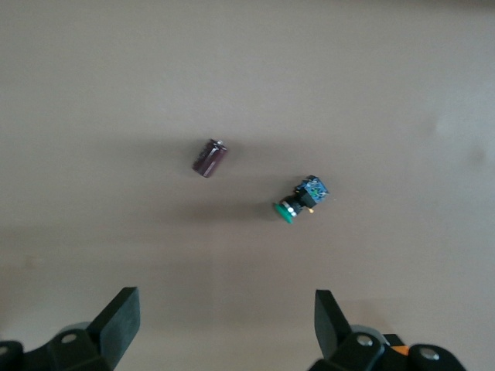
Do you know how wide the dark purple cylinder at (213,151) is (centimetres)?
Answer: 2.9cm
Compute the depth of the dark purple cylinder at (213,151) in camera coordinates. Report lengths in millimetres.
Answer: 426mm
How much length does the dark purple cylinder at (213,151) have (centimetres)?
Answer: 5.7cm
